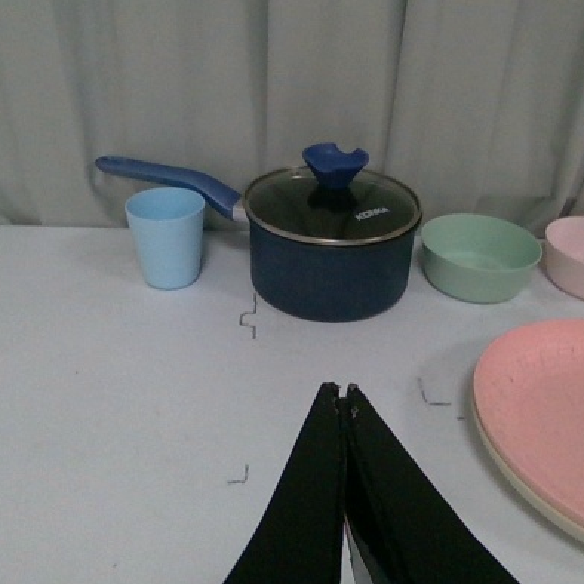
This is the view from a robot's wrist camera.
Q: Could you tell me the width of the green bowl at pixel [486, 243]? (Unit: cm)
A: Something like 11.4 cm.
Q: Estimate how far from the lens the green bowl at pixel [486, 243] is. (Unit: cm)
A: Depth: 64.3 cm.
